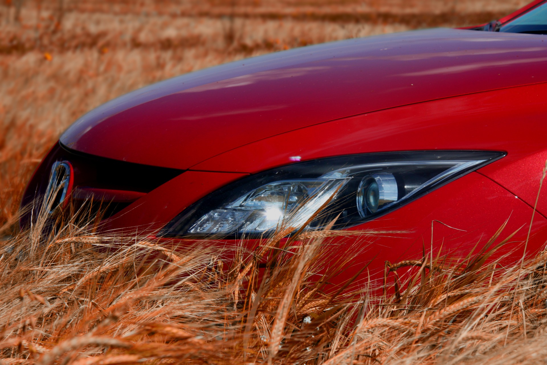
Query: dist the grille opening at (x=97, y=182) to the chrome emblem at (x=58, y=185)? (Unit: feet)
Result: 0.4 feet
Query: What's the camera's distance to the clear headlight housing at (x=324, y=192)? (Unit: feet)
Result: 4.1 feet
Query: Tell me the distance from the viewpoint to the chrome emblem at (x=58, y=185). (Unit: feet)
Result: 4.8 feet
